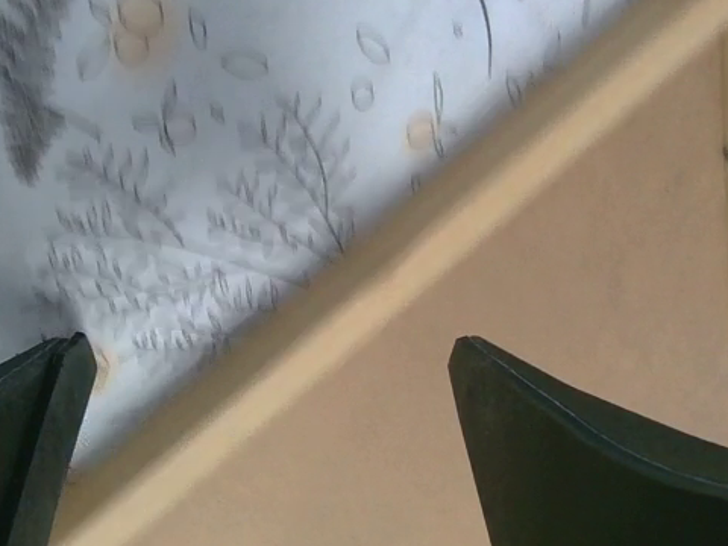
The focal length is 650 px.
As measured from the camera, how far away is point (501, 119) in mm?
183

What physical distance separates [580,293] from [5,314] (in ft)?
0.623

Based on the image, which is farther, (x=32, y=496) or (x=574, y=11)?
(x=574, y=11)

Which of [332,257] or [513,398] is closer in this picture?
[513,398]

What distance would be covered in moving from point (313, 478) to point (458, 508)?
0.289ft

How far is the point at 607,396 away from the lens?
296mm

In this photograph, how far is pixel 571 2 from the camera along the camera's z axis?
0.176 meters

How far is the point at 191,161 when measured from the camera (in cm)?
13.7

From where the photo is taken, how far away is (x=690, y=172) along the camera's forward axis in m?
0.244

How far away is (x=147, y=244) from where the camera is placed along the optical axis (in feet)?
0.461

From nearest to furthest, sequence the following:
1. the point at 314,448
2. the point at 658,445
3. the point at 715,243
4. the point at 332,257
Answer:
the point at 658,445
the point at 332,257
the point at 314,448
the point at 715,243

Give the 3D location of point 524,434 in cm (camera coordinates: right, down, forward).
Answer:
(2.6, 2.6, 11.1)

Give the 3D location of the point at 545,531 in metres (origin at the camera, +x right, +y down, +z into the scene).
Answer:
(0.027, 0.039, 0.104)

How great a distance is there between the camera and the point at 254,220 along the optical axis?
15.4 cm

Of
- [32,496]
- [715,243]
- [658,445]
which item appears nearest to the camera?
[658,445]

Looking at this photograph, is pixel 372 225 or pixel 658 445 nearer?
pixel 658 445

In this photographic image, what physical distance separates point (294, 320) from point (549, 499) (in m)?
0.088

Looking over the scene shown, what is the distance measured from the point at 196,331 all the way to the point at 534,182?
104 millimetres

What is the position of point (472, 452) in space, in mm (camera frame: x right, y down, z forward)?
(21, 37, 138)

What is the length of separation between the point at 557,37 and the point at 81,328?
14.2 cm

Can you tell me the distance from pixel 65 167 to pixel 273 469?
0.116 metres

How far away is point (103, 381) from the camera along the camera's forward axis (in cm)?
15.2

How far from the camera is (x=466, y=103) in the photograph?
0.173 m
